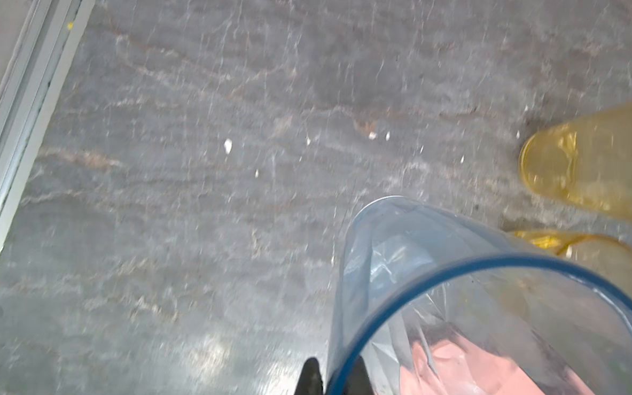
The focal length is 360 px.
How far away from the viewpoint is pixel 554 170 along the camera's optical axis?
0.273 meters

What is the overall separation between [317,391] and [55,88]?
0.350m

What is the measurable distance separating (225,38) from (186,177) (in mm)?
120

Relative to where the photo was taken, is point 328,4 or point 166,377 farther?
point 166,377

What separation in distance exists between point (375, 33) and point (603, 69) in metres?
0.221

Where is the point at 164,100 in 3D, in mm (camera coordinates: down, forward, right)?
(-80, 320, -132)

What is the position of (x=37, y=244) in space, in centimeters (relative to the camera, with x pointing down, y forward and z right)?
(3.7, 32.7, -24.0)

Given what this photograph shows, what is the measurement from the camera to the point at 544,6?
0.316 metres

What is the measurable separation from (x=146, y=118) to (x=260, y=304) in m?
0.184

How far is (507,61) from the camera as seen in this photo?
0.319 m

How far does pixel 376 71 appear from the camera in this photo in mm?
319

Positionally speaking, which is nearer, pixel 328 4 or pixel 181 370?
pixel 328 4

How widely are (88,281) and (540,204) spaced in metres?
0.416

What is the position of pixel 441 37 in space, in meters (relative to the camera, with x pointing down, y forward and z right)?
(-0.138, 0.317, 0.116)

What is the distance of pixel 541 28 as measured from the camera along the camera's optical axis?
318 mm

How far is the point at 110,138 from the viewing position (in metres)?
0.322

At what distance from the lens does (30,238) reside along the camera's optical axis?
32.7 cm

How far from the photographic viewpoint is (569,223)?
1.090ft

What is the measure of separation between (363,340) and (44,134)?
0.349 metres

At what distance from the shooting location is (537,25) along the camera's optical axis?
1.041 ft
